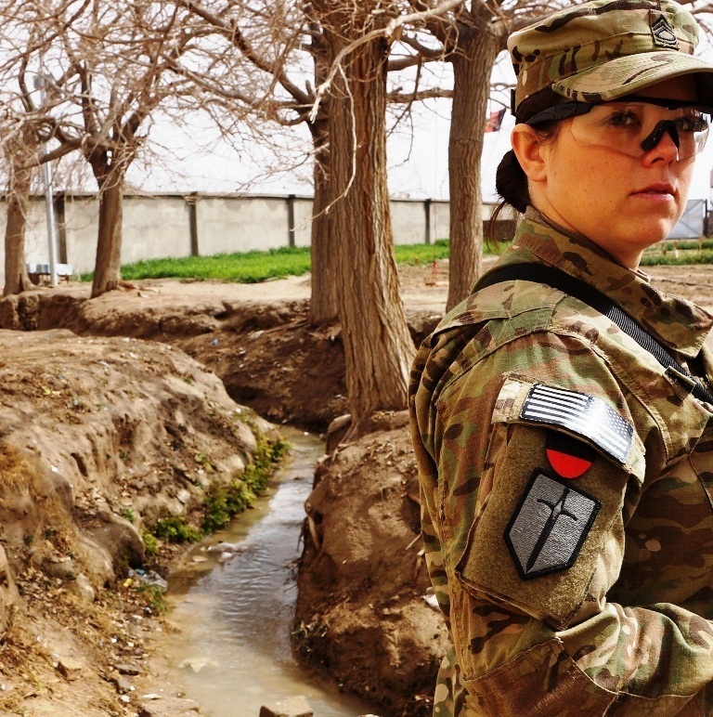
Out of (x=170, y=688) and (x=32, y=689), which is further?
(x=170, y=688)

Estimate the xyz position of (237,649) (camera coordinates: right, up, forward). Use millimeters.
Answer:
(-708, -1727, 5852)

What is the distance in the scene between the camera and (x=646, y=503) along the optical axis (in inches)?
52.7

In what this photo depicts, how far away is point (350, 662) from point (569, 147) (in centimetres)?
464

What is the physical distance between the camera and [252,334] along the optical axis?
527 inches

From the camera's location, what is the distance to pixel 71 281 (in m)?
21.5

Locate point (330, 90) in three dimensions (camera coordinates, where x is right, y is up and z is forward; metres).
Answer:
(-0.18, 1.93, 7.10)

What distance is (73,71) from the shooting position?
14.1 meters

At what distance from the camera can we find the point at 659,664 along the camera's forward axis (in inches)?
48.8

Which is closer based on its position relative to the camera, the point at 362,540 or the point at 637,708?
the point at 637,708

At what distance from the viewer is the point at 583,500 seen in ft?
3.87

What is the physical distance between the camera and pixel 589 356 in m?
1.27

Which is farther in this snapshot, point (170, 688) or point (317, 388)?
point (317, 388)

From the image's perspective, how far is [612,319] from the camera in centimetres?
139

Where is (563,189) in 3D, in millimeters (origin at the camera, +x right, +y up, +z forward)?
(306, 250, 1461)

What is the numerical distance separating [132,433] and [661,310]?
708 cm

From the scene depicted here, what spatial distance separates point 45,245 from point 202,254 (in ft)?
15.6

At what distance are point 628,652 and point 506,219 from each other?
3.14 ft

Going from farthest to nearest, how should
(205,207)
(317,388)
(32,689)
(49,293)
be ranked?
(205,207), (49,293), (317,388), (32,689)

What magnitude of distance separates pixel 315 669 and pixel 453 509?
15.4 ft

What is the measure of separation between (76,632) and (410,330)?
6.58 m

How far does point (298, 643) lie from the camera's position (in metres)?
5.96

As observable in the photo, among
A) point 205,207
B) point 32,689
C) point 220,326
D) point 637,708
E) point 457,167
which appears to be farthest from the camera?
point 205,207
